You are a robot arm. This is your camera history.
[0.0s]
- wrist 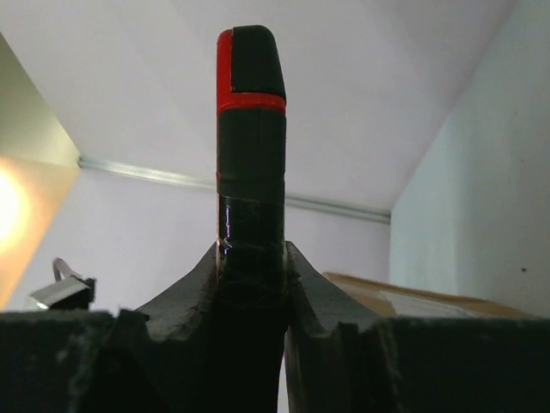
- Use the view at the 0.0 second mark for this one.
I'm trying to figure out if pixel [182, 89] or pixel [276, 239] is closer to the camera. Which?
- Pixel [276, 239] is nearer the lens.
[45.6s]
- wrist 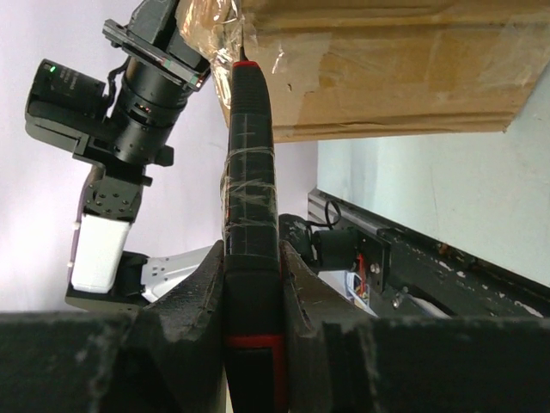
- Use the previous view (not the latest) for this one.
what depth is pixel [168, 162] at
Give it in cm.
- 103.3 cm.
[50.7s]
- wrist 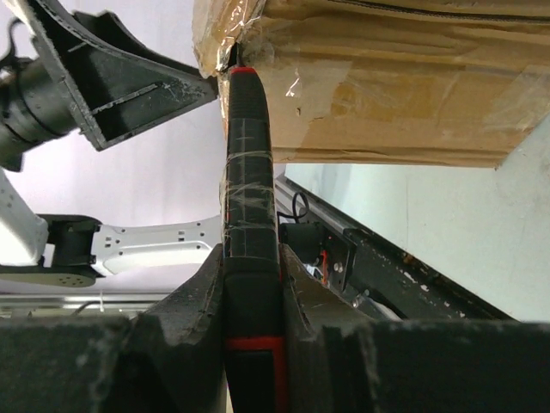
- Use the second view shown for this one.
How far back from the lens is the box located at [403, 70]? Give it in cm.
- Maybe 22.7 cm.
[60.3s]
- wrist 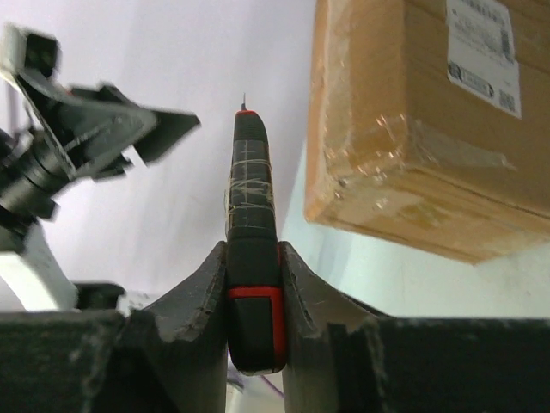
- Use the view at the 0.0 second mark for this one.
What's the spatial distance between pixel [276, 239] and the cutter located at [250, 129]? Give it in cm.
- Roughly 2.8 cm in a straight line.
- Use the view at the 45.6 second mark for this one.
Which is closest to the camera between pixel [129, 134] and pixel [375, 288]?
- Pixel [129, 134] is in front.
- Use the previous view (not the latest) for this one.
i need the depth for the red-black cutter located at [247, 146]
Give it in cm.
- Roughly 12.8 cm from the viewpoint.
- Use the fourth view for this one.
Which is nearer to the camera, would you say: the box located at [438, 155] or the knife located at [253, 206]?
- The knife is the nearer one.
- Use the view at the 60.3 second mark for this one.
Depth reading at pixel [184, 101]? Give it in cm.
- Its depth is about 84.8 cm.
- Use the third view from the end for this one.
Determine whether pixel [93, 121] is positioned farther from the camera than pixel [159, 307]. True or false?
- True
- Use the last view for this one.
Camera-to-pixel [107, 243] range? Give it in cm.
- Estimated at 80.4 cm.
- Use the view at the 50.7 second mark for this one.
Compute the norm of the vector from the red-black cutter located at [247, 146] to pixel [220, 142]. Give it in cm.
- Around 70.5 cm, point to point.
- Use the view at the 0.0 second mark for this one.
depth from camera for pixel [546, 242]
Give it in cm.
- Around 37.0 cm.
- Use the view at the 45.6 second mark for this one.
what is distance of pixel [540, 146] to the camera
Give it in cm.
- Estimated at 26.1 cm.
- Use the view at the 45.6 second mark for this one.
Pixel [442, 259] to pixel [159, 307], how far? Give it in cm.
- Around 34.8 cm, point to point.
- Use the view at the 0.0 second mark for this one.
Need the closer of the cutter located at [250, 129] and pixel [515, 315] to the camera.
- The cutter located at [250, 129] is closest.
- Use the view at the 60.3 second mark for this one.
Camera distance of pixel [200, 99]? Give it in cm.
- The camera is 86.3 cm from pixel [200, 99].
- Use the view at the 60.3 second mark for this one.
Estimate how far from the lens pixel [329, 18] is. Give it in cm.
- It's about 35.4 cm away.
